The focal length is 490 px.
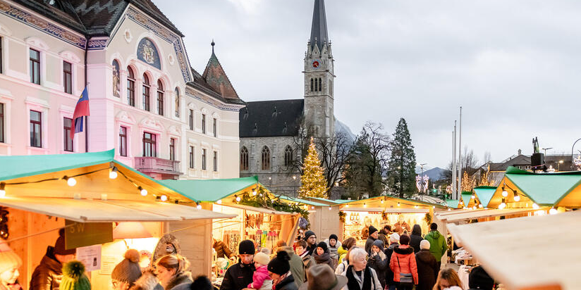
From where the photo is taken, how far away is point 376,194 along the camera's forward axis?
2021 inches

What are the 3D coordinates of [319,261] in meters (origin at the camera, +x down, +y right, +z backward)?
(1.91, 0.47, -7.94)

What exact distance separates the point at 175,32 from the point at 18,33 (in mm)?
10470

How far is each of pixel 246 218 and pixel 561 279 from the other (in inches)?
454

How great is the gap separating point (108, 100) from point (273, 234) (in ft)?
45.6

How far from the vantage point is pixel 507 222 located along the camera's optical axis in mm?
3172

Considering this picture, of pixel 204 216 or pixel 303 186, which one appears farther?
pixel 303 186

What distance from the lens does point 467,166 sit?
203 ft

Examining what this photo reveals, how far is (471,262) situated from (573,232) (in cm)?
1314

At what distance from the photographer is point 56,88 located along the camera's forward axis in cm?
2257

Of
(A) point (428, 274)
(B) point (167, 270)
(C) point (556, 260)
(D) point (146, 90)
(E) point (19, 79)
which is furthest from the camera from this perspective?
(D) point (146, 90)

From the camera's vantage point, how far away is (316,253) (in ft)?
27.3

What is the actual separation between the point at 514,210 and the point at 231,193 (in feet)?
19.0

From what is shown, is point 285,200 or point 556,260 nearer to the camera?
point 556,260

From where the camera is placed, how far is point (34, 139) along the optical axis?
21800mm

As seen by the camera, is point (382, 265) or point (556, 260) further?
point (382, 265)

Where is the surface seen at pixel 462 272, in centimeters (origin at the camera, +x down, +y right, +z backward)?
(258, 348, -964)

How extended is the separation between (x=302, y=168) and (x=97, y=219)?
171ft

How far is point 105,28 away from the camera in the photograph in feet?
78.7

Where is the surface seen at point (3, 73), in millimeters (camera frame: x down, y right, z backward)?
(-2810, -11248, -20104)

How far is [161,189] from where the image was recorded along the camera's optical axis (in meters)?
8.42

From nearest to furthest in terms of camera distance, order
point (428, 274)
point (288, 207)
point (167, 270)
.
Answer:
1. point (167, 270)
2. point (428, 274)
3. point (288, 207)

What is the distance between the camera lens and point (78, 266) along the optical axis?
14.1 feet
